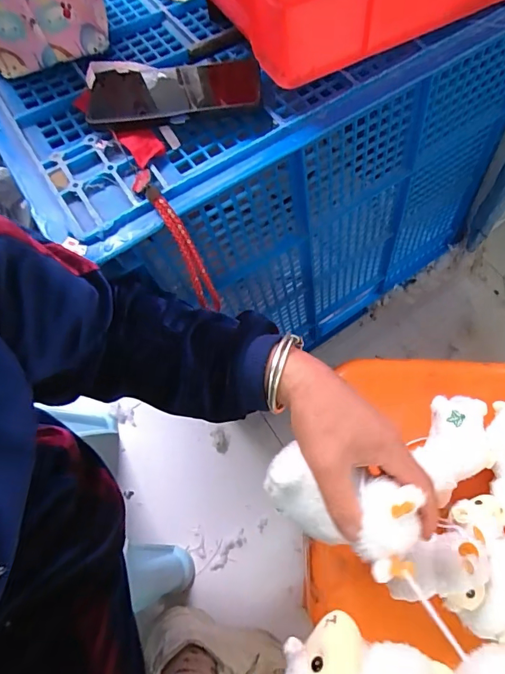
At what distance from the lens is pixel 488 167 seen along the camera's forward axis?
2.276 ft

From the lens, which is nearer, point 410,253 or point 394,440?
point 394,440

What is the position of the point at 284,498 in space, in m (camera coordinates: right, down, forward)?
(0.027, 0.123, 0.323)

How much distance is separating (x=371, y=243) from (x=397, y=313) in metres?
0.26

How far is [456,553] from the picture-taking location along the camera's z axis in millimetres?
355

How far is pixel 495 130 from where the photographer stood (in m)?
0.61

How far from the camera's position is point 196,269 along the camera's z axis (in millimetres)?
397

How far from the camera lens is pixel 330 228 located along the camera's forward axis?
0.56 m

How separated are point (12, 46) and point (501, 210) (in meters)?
0.71

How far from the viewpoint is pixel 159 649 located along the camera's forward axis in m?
0.61

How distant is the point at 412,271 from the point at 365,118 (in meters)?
0.48

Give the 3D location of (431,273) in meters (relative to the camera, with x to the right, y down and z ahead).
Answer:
(0.397, -0.140, 0.867)

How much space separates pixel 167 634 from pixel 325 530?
454 millimetres

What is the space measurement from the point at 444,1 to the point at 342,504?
1.633 ft

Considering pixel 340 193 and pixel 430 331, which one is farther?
pixel 430 331

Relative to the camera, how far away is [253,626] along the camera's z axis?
69.8 cm

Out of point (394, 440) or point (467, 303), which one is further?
point (467, 303)

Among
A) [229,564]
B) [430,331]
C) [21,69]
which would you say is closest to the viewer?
[21,69]

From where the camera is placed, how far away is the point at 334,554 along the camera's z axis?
0.43 metres

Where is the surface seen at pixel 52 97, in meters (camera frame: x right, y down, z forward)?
(-0.199, -0.248, 0.468)

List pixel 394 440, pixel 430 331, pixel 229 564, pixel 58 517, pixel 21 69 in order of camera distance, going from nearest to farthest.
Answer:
pixel 394 440 < pixel 58 517 < pixel 21 69 < pixel 229 564 < pixel 430 331

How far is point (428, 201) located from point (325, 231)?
0.24 meters

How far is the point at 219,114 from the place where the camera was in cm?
40.0
